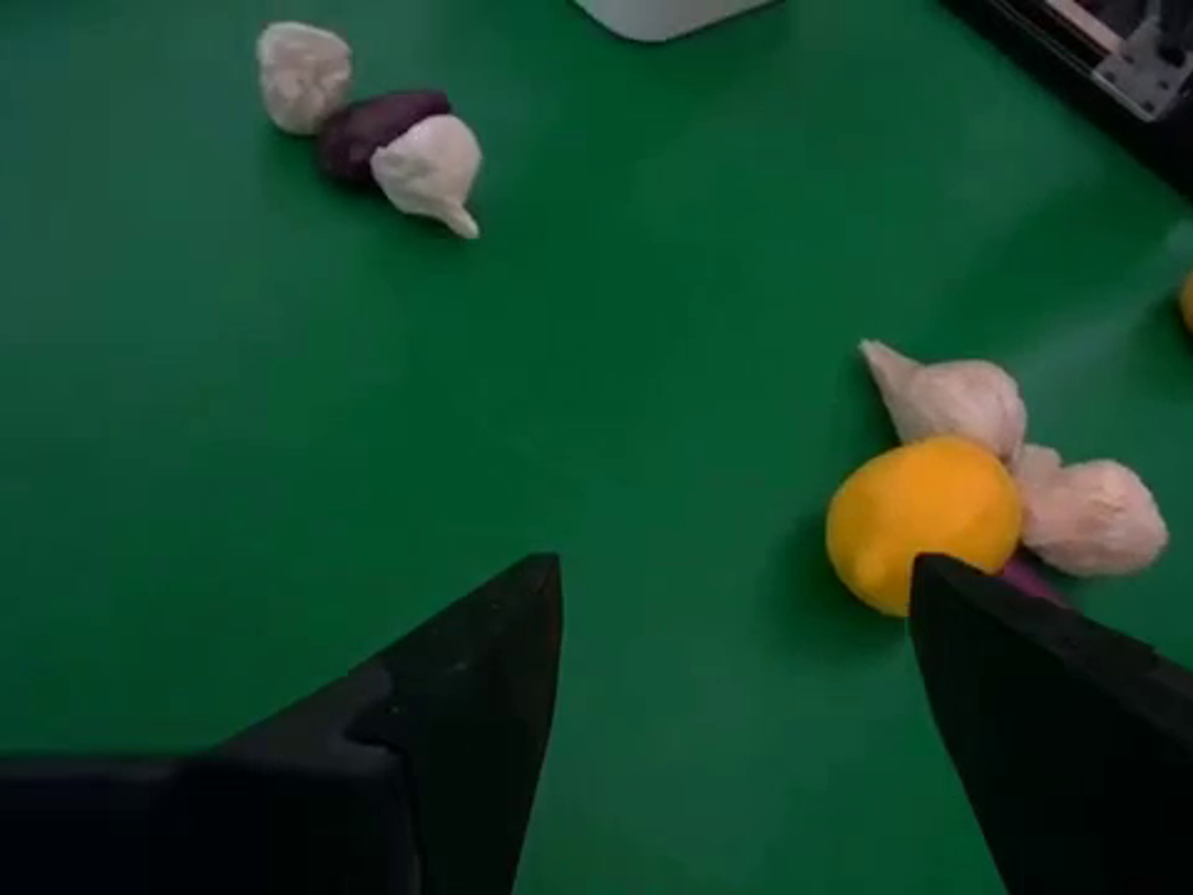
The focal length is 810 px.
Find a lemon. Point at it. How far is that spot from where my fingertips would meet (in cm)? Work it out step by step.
Where the fingertips would meet: at (746, 596), depth ≈ 11.0 cm
Lemon: at (923, 518), depth ≈ 21.9 cm
Ahead = object depth - fingertip depth = 21.9 - 11.0 = 10.9 cm
Right of the fingertips ≈ 5.8 cm
Down from the fingertips ≈ -0.2 cm
Straight-line distance = √(ahead² + right² + down²) = √(10.9² + 5.8² + (-0.2)²) = 12.3 cm
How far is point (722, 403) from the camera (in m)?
0.276
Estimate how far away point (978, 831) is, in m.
0.226
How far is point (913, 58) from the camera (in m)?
0.475
